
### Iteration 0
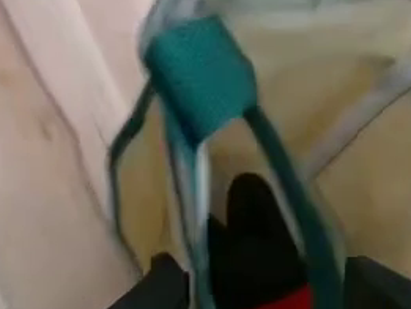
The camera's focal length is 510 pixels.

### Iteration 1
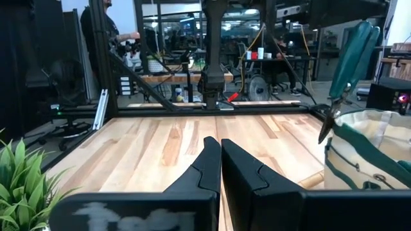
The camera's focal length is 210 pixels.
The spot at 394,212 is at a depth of 3.7 cm.
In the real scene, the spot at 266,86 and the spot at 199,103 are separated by 292.6 cm, point to point.
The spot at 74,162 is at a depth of 47.1 cm.
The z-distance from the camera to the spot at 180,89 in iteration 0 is 12.1 cm.
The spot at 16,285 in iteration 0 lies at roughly 22.6 cm from the camera.
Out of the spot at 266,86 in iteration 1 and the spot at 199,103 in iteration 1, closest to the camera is the spot at 199,103 in iteration 1.
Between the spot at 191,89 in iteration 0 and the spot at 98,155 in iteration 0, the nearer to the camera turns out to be the spot at 191,89 in iteration 0.
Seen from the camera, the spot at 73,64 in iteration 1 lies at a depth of 242.8 cm.
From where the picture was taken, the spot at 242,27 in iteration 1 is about 443.7 cm away.
